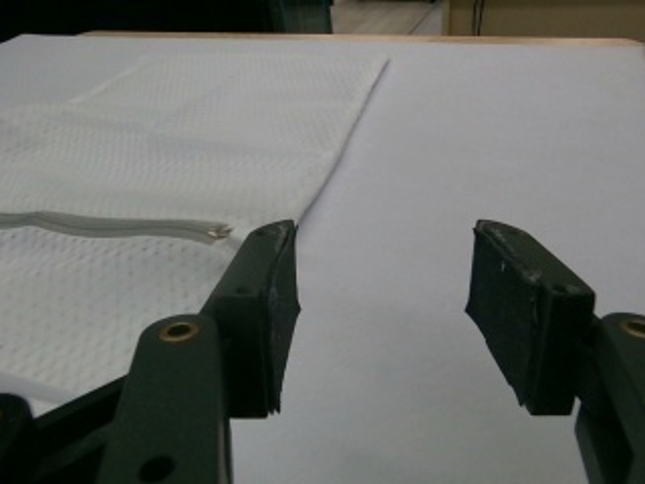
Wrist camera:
**distance from camera to pixel (148, 210) in centimeters?**
28.8

**What's the camera depth reading for the zipper at (85, 224) in centimeters?**
28.1

**Pixel (79, 115) and pixel (261, 57): how much farther off is the second one in centimeters?**
6.8

**is pixel (498, 138) nearer to camera compared to pixel (140, 113)**
yes

**How far away does pixel (281, 89) sit from the point where this was shot in centimeters?**
41.1

**Estimate depth: pixel (43, 245). I need it in centimeters.**
27.7

**Tell me how far it is between the zipper at (85, 224) and pixel (281, 89). I need it in centimeters.**
21.3

